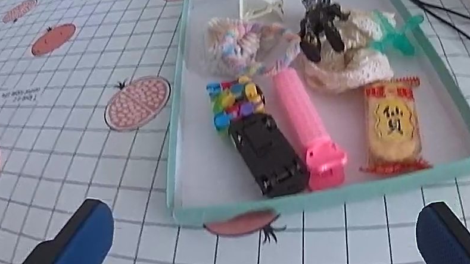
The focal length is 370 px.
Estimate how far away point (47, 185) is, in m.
0.287
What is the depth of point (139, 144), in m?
0.309
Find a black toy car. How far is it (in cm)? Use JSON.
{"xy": [267, 152], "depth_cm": 25.6}
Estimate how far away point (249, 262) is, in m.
0.227
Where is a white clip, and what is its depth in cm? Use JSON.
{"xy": [258, 2], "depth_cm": 36.9}
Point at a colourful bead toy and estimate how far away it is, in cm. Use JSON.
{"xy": [234, 95], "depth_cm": 28.5}
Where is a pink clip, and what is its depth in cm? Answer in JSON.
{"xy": [308, 128], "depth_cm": 26.3}
